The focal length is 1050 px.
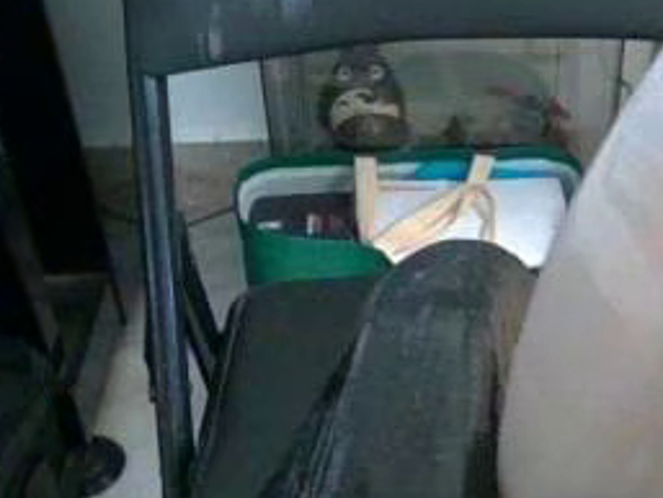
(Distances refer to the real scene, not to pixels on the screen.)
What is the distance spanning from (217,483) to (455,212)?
1.689 ft

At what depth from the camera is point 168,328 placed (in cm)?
62.6

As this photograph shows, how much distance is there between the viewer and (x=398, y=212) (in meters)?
1.036

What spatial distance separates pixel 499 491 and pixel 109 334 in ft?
3.817

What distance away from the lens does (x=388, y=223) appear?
3.369 ft

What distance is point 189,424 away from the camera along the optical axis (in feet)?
2.086

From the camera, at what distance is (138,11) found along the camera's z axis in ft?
1.941

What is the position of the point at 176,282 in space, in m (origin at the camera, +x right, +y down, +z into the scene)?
(-0.086, 0.019, 0.628)

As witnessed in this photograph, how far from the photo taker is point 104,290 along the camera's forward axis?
3.831ft

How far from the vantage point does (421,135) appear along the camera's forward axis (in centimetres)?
131.1

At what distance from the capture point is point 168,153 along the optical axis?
61.5 cm

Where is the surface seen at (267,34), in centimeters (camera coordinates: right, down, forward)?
(-3.3, -11.7, 58.9)

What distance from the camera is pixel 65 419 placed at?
0.965 meters

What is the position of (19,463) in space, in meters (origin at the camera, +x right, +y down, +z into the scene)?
(-0.239, 0.168, 0.860)
